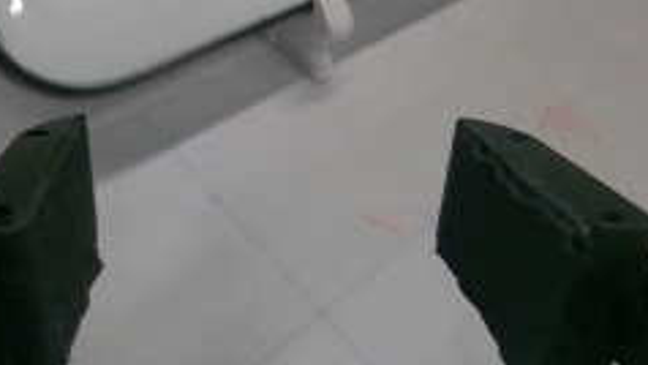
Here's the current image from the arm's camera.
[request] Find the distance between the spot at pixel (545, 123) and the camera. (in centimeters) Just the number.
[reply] 26.5
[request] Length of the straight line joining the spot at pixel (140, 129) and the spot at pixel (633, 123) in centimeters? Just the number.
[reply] 21.5
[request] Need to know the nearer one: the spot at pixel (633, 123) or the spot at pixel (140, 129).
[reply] spot at pixel (140, 129)
